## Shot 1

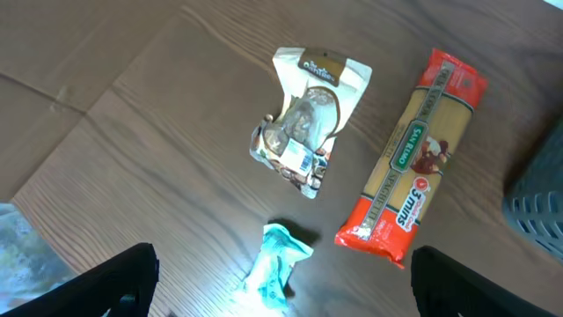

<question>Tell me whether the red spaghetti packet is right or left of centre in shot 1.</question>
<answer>right</answer>
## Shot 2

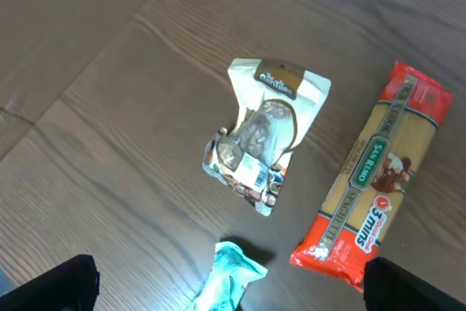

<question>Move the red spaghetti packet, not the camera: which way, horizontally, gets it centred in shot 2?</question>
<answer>left</answer>
